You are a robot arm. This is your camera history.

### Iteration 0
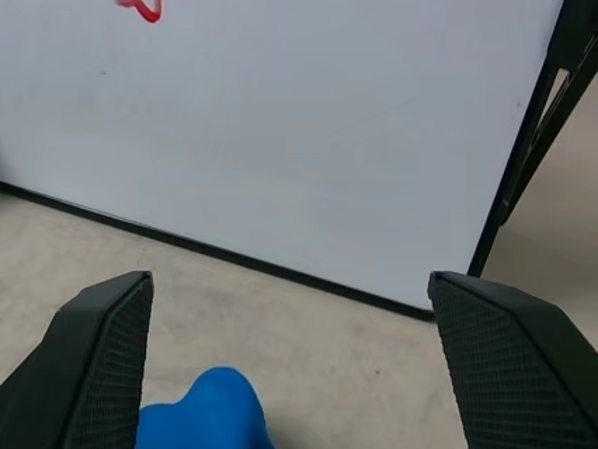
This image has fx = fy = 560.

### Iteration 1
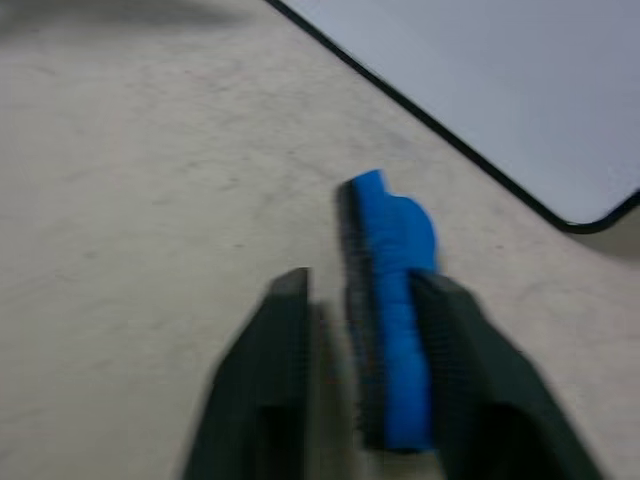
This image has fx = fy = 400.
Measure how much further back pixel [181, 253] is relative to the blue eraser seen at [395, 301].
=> 31 millimetres.
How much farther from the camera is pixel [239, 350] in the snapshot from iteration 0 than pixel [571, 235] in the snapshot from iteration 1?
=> 50 millimetres.
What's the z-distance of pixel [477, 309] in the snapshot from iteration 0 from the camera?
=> 87 millimetres.
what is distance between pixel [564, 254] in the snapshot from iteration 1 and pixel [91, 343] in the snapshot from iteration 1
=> 156 millimetres.
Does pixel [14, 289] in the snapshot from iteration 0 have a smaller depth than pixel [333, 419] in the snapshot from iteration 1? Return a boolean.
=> False
